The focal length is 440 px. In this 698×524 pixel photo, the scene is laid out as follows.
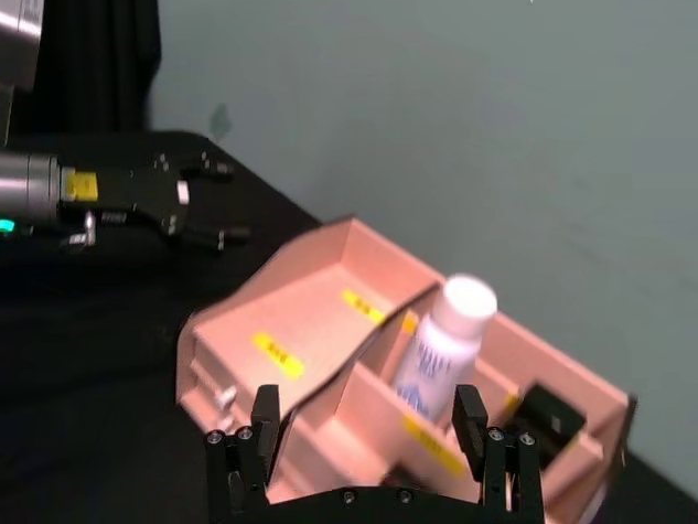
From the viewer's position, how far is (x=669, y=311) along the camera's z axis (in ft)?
1.367

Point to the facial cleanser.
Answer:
(448,342)

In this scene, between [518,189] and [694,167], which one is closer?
[694,167]

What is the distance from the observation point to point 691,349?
0.413m

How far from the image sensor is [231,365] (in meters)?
0.310

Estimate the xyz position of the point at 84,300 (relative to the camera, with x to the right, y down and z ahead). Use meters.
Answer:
(-0.265, 0.039, 0.430)

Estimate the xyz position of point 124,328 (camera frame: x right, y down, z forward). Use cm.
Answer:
(-21.7, 6.4, 41.5)

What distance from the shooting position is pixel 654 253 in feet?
1.351

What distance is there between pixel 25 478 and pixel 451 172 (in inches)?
19.27

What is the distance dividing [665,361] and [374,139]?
418 mm

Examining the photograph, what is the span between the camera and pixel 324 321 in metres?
0.374

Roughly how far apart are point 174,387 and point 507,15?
0.475m

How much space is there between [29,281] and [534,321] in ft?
1.798

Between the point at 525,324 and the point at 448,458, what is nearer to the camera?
the point at 448,458

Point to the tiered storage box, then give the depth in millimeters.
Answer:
(309, 314), 376 millimeters

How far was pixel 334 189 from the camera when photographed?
0.663 m

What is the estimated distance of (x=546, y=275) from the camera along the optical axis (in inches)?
19.10

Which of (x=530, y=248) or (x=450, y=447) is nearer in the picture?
(x=450, y=447)

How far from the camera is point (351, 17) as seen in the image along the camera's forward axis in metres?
0.562
